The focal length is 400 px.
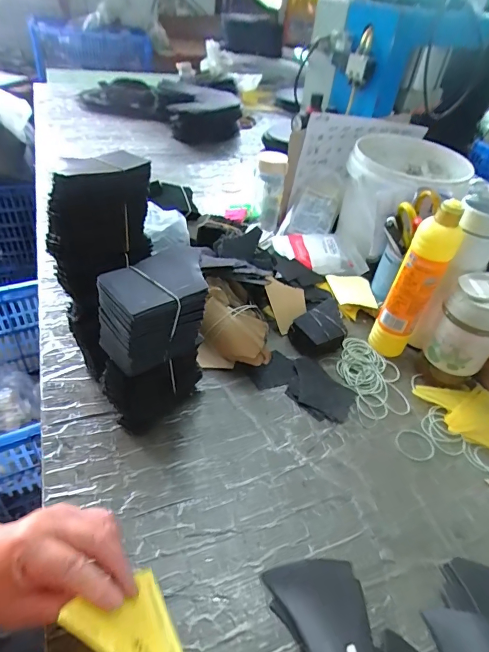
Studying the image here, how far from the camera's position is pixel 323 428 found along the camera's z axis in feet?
1.651

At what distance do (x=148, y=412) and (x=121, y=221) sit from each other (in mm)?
219

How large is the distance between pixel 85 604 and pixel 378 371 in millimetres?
443

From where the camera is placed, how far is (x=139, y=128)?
119.1 centimetres

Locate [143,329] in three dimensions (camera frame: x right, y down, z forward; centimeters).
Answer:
(-8.8, 0.3, 35.1)

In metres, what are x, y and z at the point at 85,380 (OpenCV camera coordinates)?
(-0.199, 0.069, 0.506)

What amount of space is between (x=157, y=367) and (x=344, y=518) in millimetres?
253

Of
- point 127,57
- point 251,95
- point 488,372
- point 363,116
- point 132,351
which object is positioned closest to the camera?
point 132,351

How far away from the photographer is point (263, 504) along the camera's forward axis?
0.420m

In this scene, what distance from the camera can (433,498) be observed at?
1.460ft

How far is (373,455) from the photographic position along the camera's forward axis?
1.580ft

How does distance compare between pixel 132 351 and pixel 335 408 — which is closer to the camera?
pixel 132 351

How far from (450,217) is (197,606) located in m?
0.482

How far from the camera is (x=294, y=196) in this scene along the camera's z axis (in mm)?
795

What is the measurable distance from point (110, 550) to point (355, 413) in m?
0.336

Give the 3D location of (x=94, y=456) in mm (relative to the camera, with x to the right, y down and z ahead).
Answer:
(-163, 141, 435)

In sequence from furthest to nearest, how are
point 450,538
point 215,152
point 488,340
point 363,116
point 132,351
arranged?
point 215,152
point 363,116
point 488,340
point 450,538
point 132,351

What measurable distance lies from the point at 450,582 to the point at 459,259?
1.216ft

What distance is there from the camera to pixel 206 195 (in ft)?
3.105

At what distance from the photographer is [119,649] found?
0.867 ft

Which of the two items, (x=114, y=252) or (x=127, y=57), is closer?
(x=114, y=252)

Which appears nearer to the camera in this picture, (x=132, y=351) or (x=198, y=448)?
(x=132, y=351)

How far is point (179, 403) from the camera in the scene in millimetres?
495
